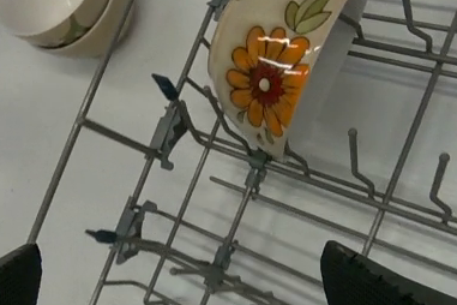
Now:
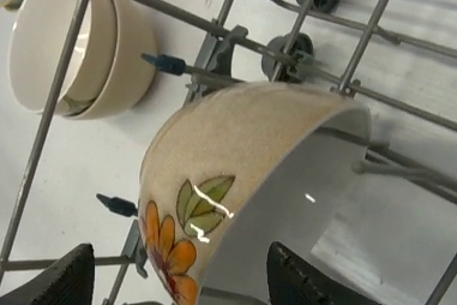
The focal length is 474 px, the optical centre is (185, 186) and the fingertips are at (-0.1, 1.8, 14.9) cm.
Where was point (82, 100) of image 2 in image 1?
[82, 25]
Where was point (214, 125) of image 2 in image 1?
out of view
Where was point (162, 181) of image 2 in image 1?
[264, 11]
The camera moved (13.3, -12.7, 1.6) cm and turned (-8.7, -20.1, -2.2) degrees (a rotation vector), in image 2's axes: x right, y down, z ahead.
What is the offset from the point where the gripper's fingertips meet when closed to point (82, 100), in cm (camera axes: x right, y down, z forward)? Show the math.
Match in image 1: (82, 25)
Lens distortion: small
With the camera's turn undone = (82, 25) rotated by (8.7, 20.1, 2.2) degrees = (257, -59)
Shift in x = 257 - 82 = 175 px
Pixels from centre = 257 - 185 = 72 px
Depth = (focal length * move right - pixels from centre * move ahead) / shift = (474 * 13.3 - 72 * 1.6) / 175 = (6304.2 - 115.2) / 175 = 6189 / 175 = 35.4 cm
Right of the camera = (x - centre x) * depth / focal length = (82 - 185) * 35.4 / 474 = -7.7 cm
Down from the camera = (y - centre y) * depth / focal length = (100 - 186) * 35.4 / 474 = -6.4 cm
Offset = (right, down, depth) - fingertips = (-7.7, -6.4, 35.4) - (-0.1, 1.8, 14.9) = (-7.6, -8.2, 20.5) cm
If I closed now, would that point be between the fingertips? no
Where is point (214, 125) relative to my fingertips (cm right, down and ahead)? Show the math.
Match in image 1: out of view, so can't triangulate
Depth ~ 17.4 cm
Right of the camera = (x - centre x) * depth / focal length = (214 - 185) * 17.4 / 474 = 1.1 cm
Down from the camera = (y - centre y) * depth / focal length = (125 - 186) * 17.4 / 474 = -2.2 cm
Offset = (right, down, depth) - fingertips = (1.1, -2.2, 17.4) - (-0.1, 1.8, 14.9) = (1.2, -4.0, 2.5) cm
If I closed now, would that point be between the fingertips? no
